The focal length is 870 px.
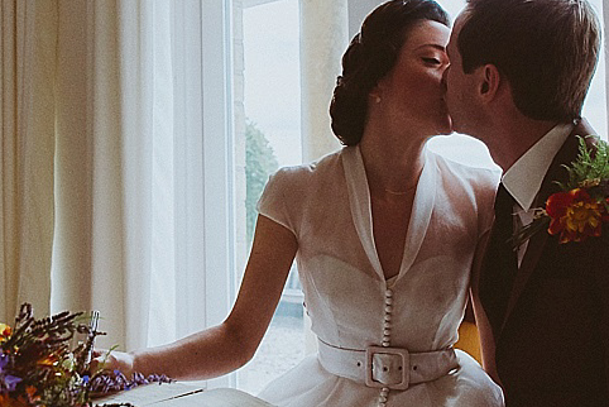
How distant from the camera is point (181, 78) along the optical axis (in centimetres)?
297

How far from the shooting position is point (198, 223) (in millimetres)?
2994

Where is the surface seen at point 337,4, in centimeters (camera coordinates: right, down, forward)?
(10, -60, 261)

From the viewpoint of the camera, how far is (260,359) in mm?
2936

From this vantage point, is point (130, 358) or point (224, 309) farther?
point (224, 309)

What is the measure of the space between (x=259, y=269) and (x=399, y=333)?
0.32 m

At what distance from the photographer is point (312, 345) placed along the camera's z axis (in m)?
2.70

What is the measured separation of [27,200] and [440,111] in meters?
1.87

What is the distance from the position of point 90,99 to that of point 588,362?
6.65 ft

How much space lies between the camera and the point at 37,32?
311cm

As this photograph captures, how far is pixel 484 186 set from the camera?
183 centimetres

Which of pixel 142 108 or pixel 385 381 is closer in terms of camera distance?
pixel 385 381

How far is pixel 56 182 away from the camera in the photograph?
316 cm

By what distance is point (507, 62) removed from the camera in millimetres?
1484

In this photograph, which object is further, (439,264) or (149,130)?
(149,130)

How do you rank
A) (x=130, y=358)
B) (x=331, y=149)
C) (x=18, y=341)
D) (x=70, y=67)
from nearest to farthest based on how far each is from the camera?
(x=18, y=341), (x=130, y=358), (x=331, y=149), (x=70, y=67)

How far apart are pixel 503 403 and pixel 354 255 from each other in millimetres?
385

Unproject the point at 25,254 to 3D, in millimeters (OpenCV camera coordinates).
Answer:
(-986, 180, 3077)

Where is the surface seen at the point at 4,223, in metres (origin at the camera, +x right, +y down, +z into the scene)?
(-1.12, 0.07, 3.23)

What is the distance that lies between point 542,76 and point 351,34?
113 centimetres

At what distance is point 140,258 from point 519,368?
5.06 feet

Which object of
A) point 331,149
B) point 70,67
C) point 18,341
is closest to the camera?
point 18,341

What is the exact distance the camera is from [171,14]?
9.48 ft
